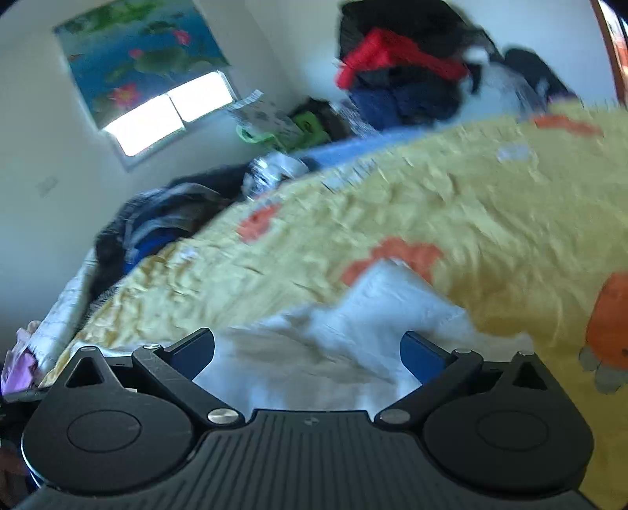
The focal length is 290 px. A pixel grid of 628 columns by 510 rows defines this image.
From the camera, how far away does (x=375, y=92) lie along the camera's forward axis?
1.184 m

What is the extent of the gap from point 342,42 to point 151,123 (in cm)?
146.1

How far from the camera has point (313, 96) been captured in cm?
236.1

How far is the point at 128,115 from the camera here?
1636 mm

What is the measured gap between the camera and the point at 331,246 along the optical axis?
0.343 meters

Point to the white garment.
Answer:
(353, 334)

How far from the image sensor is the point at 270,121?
1936 mm

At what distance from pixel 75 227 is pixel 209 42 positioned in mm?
1834

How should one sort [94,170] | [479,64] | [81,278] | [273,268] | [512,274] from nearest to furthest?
[512,274], [273,268], [81,278], [479,64], [94,170]

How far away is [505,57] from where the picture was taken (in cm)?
107.2

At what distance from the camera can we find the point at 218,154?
2.117m

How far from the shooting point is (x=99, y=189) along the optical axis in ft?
5.216

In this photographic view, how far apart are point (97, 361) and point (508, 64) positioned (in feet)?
6.245

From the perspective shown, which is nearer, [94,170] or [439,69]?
[439,69]

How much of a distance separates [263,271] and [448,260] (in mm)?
226

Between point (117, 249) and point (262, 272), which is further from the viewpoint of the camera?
point (117, 249)

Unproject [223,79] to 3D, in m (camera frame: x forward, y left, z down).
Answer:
(2.044, 0.735, -1.560)

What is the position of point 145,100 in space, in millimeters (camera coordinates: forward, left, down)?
(1671, 1228, -1216)
